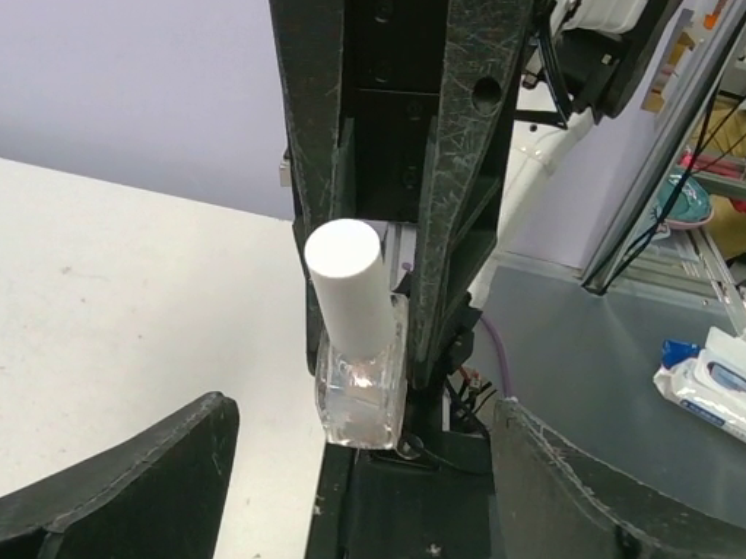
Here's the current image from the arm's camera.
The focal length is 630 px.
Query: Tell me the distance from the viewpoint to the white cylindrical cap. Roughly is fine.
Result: Approx. 13cm
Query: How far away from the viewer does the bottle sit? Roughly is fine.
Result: Approx. 15cm
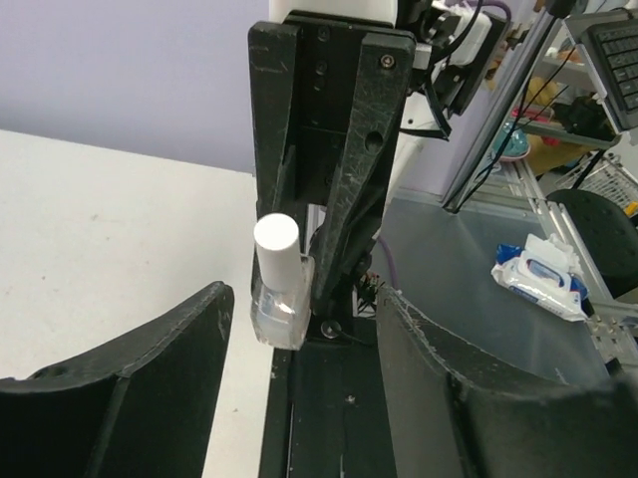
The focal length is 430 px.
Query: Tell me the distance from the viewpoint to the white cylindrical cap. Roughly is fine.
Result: Approx. 15cm
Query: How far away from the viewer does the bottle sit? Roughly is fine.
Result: Approx. 17cm
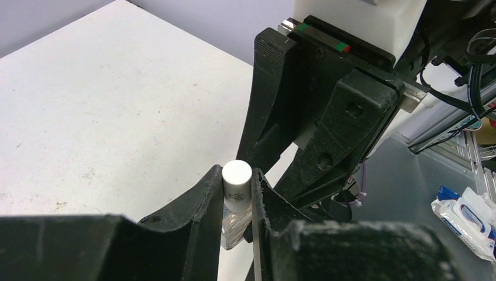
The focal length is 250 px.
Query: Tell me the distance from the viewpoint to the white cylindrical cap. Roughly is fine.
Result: Approx. 13cm
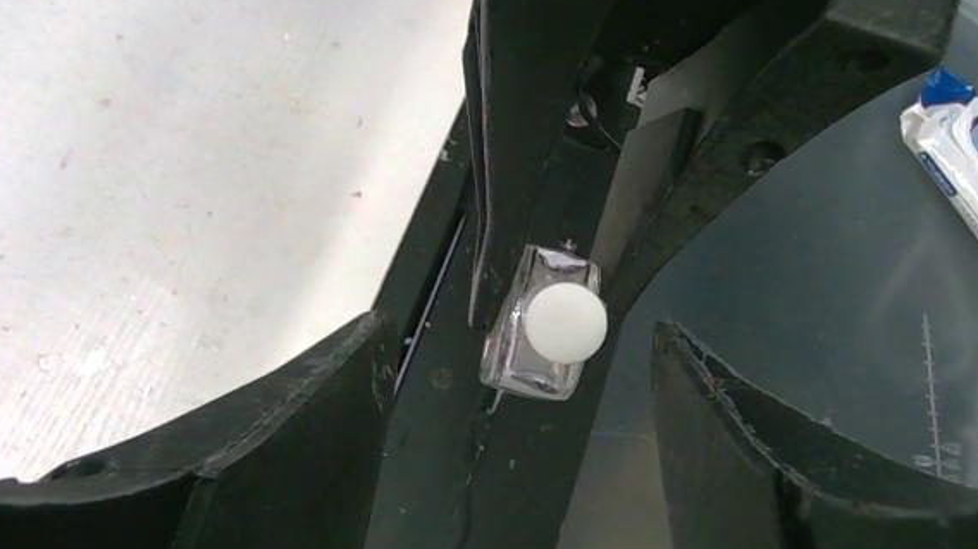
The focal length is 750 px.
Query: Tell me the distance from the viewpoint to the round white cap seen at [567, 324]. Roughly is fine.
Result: Approx. 14cm
